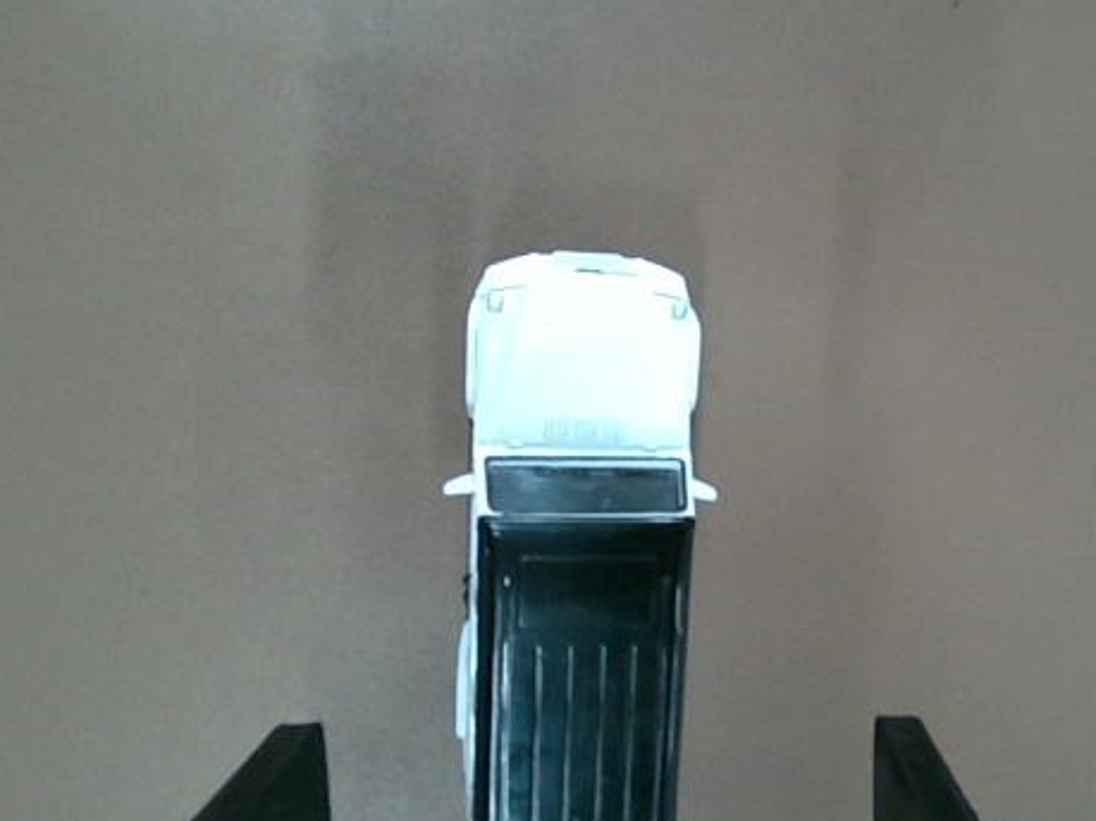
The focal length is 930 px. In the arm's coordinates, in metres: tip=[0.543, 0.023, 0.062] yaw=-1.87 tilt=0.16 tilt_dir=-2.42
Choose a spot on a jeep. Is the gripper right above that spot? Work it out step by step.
Jeep: pixel (579, 597)
Spot straight below the gripper: (596, 676)
Error right in the picture ≈ -0.003 m
Error up in the picture ≈ 0.017 m
Picture right, in the arm's axes = (cos(yaw), sin(yaw)) = (cos(-1.87), sin(-1.87)) = (-0.295, -0.956)
Picture up, in the arm's axes = (-sin(yaw), cos(yaw)) = (0.956, -0.295)
Move = error right × picture right + error up × picture up = -0.003 × (-0.295, -0.956) + 0.017 × (0.956, -0.295) = (0.017, -0.002) m
Target = tip + move = (0.543, 0.023) + (0.017, -0.002) = (0.560, 0.021) m
Distance to move = √(0.017² + (-0.002)²) = 0.017 m
Lined up (within 0.02 m)? 0.017 < 0.02, so yes
